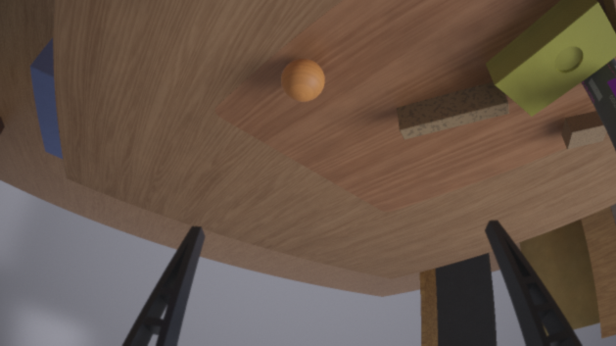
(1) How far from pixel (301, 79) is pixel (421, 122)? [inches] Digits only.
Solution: 5
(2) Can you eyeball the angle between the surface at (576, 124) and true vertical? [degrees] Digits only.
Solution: 0
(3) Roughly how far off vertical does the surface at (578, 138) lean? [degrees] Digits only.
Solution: 90
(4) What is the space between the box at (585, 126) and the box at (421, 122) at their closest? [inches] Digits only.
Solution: 5
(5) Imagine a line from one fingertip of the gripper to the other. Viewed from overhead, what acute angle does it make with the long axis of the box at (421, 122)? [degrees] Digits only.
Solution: 28
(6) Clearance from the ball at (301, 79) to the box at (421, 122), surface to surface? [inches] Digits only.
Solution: 4
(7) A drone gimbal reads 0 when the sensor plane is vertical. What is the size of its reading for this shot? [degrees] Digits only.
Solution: 31
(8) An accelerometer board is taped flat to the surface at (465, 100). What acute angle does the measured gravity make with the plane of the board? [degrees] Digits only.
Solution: 0
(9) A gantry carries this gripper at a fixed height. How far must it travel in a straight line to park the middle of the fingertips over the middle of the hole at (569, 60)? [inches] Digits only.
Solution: 9
